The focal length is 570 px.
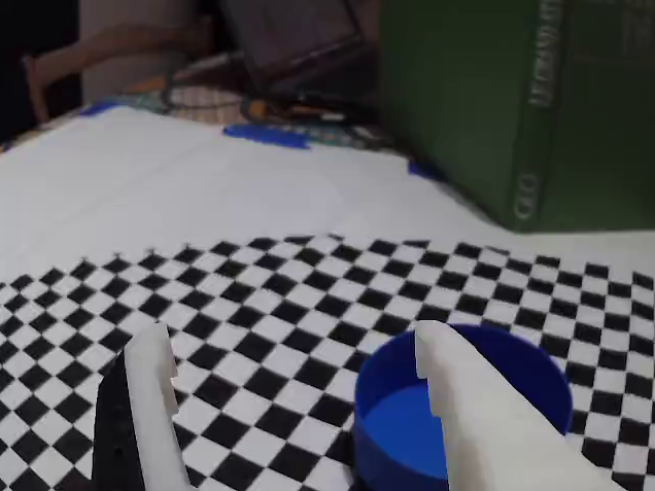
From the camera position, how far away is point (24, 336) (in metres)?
0.320

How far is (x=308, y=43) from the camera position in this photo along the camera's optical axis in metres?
0.856

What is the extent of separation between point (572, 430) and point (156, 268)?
0.973 ft

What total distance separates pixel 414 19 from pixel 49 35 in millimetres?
1066

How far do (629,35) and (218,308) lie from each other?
1.176 ft

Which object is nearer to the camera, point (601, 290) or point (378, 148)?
point (601, 290)

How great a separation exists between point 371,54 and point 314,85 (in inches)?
9.79

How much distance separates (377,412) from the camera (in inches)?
11.02

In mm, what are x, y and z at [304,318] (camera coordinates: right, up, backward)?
(-14, -45, -347)

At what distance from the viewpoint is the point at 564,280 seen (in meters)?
0.380

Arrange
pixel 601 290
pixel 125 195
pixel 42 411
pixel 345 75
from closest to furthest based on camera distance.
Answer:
pixel 42 411
pixel 601 290
pixel 125 195
pixel 345 75

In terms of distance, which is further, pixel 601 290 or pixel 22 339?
pixel 601 290

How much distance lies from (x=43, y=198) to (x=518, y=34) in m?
0.458

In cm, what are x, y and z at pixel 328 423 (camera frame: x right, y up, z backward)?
(-0.1, -9.0, -27.5)

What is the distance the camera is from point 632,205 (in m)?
0.431

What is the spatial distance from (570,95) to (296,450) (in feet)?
1.022

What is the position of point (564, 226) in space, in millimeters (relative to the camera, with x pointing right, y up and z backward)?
(196, 15, -437)

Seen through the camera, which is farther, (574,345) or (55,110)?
(55,110)

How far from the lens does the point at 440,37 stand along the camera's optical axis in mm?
480

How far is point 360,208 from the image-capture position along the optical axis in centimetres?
47.4

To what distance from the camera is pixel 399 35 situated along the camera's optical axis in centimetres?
55.8

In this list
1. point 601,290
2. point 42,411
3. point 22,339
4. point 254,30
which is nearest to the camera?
point 42,411

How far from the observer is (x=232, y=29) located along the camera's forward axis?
2.317 feet
